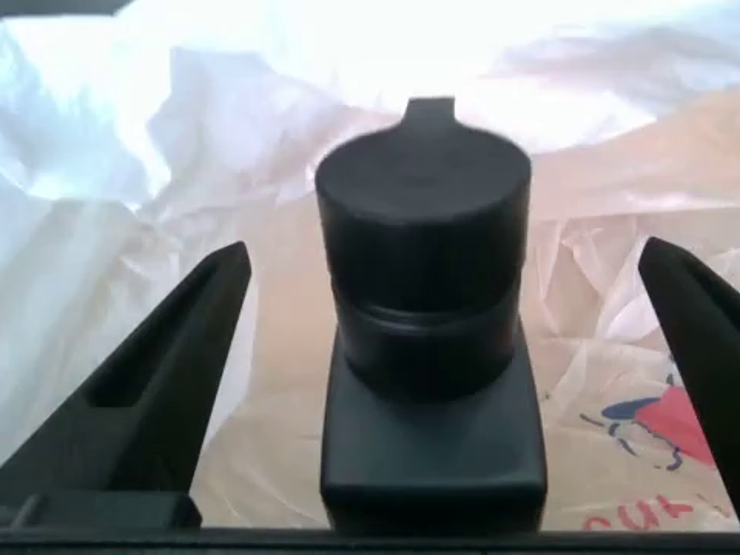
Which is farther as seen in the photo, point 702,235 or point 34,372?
point 702,235

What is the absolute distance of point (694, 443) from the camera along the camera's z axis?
0.570 ft

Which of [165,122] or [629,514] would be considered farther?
[629,514]

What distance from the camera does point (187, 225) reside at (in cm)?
11.4

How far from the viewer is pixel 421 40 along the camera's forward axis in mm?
107

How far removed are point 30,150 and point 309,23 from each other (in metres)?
0.06

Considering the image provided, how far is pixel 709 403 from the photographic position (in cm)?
8.9

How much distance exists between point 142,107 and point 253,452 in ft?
0.38

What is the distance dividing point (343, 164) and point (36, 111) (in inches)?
2.21

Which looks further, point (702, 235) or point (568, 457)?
point (702, 235)

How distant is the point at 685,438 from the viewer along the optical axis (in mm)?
175

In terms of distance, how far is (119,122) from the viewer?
9.5 cm

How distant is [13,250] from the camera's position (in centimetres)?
8.8

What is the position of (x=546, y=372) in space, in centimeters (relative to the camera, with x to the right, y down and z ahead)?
(7.2, 3.9, 20.1)

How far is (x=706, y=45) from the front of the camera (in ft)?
0.32

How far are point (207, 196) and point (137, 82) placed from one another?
2.7cm

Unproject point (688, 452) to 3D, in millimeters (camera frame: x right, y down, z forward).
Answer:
(113, 62, 170)

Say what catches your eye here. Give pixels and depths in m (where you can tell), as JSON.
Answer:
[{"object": "black bottle", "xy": [429, 232]}, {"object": "shopping bag", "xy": [59, 184], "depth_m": 0.092}]
